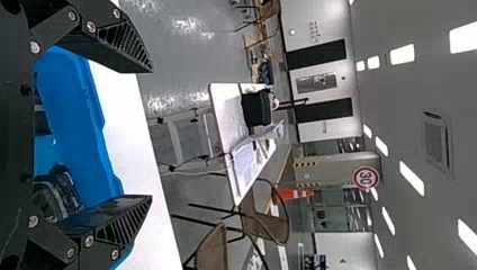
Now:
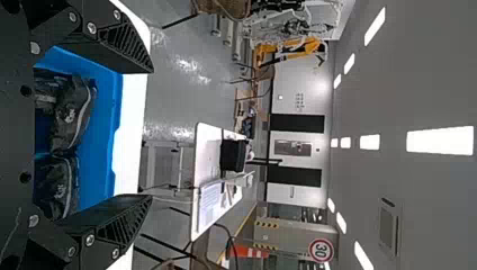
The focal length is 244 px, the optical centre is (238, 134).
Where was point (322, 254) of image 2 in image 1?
[367, 181]
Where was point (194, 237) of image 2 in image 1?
[237, 202]
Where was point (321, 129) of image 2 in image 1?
[343, 55]
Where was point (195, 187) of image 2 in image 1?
[225, 153]
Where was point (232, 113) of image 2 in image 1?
[245, 62]
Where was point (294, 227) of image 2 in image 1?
[333, 161]
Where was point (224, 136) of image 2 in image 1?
[242, 91]
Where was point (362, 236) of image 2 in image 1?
[407, 155]
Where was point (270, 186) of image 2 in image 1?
[301, 126]
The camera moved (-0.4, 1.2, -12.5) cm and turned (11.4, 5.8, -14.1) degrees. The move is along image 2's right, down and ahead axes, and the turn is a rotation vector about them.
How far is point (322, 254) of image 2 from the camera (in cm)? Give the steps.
Match in image 1: (367, 181)
Lens distortion: small
With the camera's turn undone = (367, 181) rotated by (-11.4, -5.8, 14.1) degrees = (324, 259)
Disparity in y = 259 - 254 = 5 px, too small to triangulate
Depth by eye: about 458.1 cm
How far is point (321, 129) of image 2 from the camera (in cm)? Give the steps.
Match in image 1: (343, 55)
Lens distortion: small
With the camera's turn undone = (343, 55) rotated by (-11.4, -5.8, 14.1) degrees = (321, 130)
Disparity in y = 130 - 129 = 1 px, too small to triangulate
Depth by eye: about 1003.2 cm
